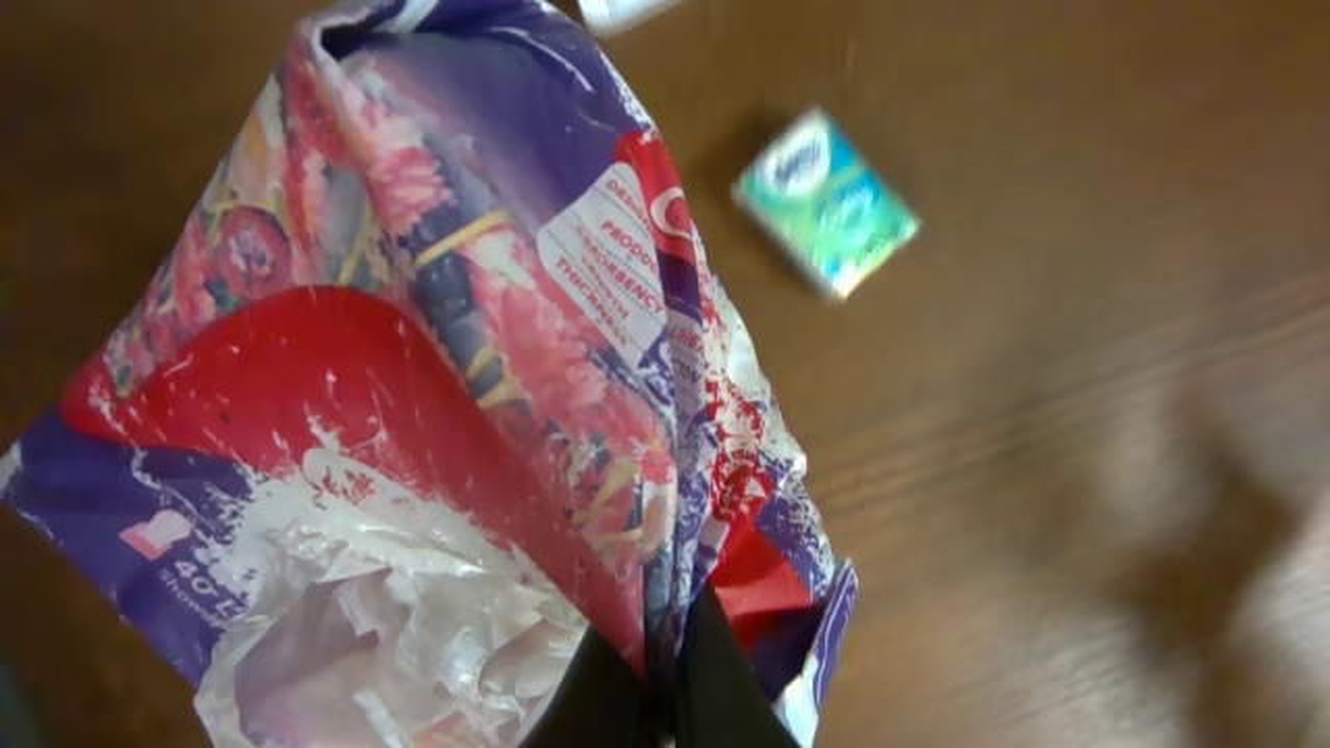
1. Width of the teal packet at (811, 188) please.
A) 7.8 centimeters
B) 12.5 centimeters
A
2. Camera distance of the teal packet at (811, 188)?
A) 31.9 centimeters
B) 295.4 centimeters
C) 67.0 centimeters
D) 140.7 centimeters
A
